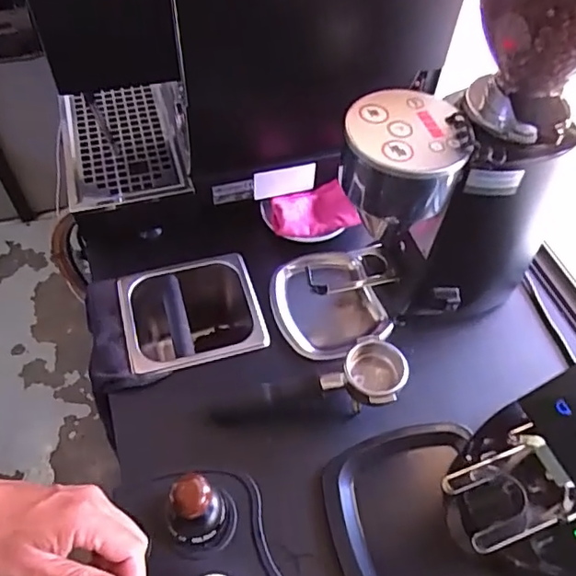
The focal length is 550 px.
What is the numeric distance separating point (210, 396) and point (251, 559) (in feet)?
0.615

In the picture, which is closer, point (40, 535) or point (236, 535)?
point (40, 535)

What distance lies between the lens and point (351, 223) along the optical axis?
0.812 meters

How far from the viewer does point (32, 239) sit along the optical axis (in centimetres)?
204.9

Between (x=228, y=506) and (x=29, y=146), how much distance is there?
5.127 ft

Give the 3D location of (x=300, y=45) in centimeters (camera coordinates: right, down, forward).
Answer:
(1.4, -28.0, 63.4)

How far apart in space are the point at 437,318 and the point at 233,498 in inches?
13.97

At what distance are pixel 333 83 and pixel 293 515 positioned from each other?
51.5 cm

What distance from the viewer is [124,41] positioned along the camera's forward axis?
0.540 m

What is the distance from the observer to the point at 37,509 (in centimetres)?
37.0

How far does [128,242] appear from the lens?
81.0 cm

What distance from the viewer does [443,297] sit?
68.3cm

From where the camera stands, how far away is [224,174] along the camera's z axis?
769 millimetres

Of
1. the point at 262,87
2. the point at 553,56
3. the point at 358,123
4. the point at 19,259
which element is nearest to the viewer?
the point at 553,56

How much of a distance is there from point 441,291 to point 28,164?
5.295 feet

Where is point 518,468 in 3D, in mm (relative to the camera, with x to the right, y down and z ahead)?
(213, 167, 507)

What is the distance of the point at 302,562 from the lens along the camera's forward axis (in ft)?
1.861

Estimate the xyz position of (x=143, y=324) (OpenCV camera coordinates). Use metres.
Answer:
(-0.221, 0.056, 0.839)

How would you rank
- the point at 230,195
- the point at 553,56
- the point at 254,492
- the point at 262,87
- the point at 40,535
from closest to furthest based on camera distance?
the point at 40,535 → the point at 553,56 → the point at 254,492 → the point at 262,87 → the point at 230,195

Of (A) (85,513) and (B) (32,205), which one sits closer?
(A) (85,513)

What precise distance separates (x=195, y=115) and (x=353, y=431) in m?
0.438

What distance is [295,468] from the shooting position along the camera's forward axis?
24.53 inches
